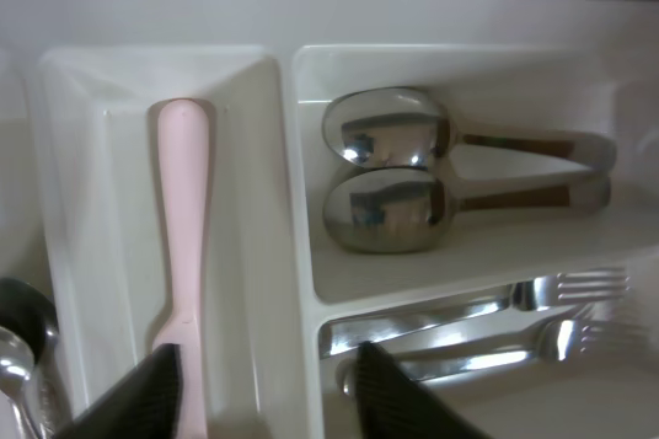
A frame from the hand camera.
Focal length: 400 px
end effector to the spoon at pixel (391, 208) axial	107 millimeters
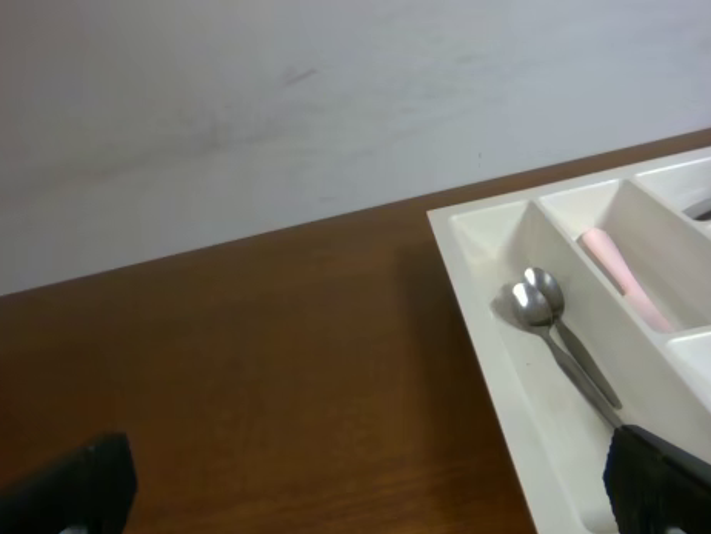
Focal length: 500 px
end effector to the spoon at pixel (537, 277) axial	268 millimeters
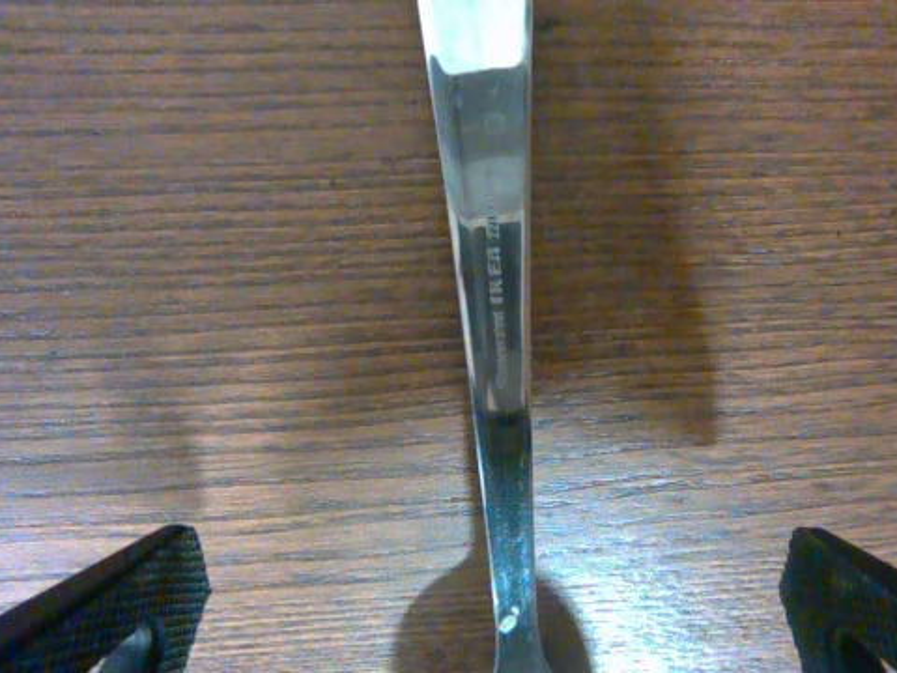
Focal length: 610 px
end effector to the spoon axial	29 millimeters
